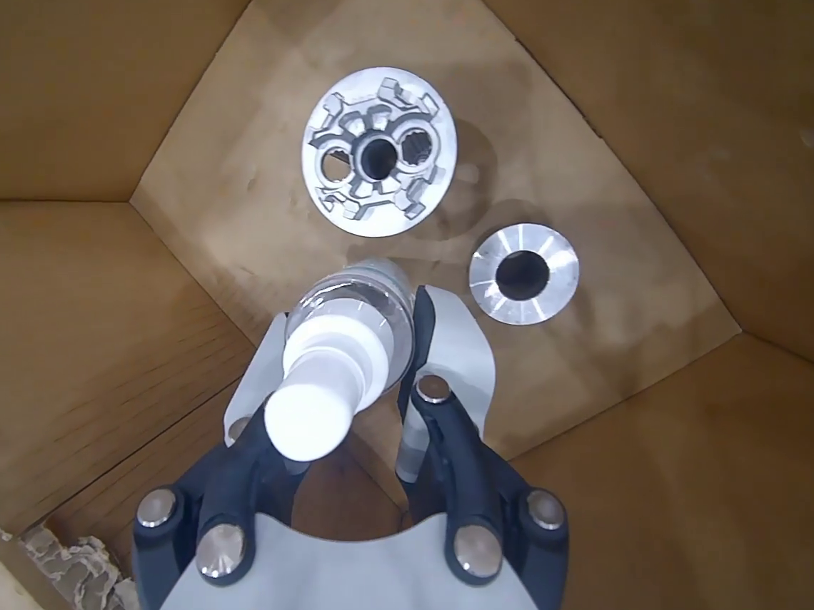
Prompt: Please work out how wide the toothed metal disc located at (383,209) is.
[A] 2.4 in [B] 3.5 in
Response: A

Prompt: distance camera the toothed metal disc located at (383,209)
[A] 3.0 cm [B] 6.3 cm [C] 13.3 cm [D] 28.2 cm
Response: C

